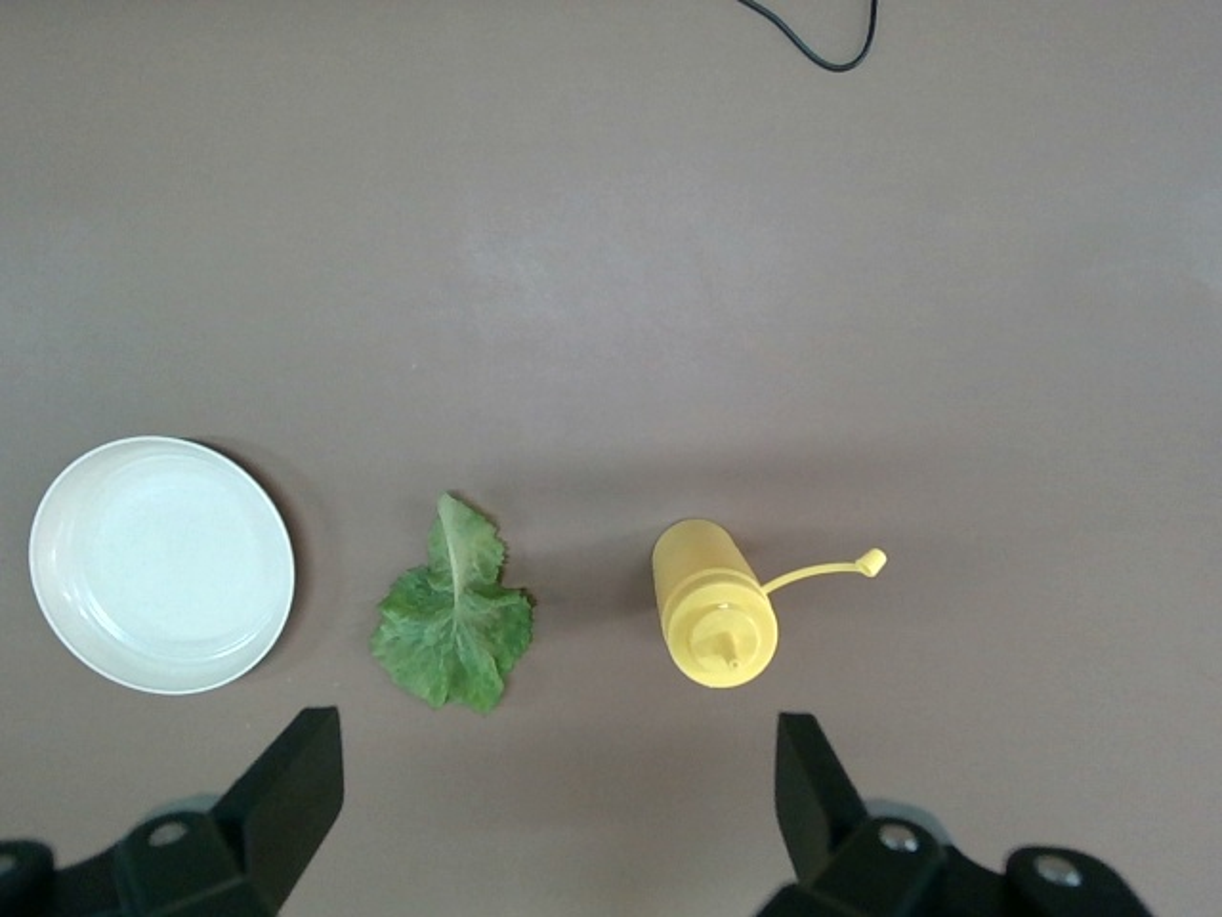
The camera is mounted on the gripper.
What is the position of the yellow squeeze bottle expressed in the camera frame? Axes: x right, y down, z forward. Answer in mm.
56, 85, 398

